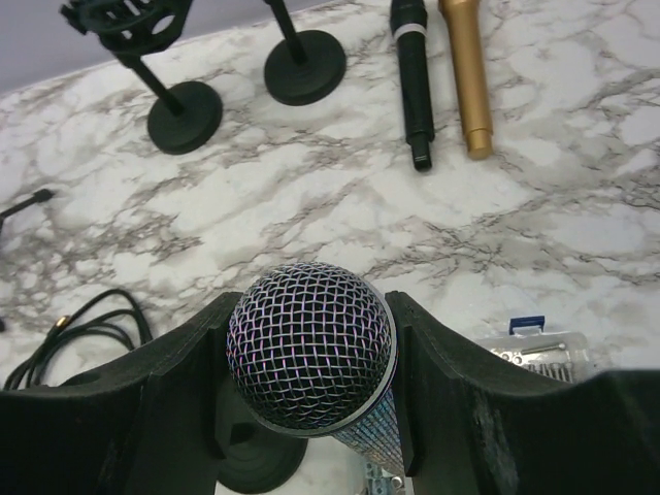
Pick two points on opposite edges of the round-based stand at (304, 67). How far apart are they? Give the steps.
True span ~ 10.7 cm
Edge pixels: (266, 86), (342, 50)
Span in the image = sqrt((342 - 266)**2 + (86 - 50)**2) = 84 px
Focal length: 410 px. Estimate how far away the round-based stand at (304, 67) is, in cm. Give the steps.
Depth = focal length * true span / span in the image = 410 * 10.7 / 84 = 52.2 cm
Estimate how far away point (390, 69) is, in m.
0.49
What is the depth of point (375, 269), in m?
0.41
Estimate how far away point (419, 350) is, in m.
0.10
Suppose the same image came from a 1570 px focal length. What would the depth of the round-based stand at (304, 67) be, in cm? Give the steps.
Depth = focal length * true span / span in the image = 1570 * 10.7 / 84 = 200.0 cm
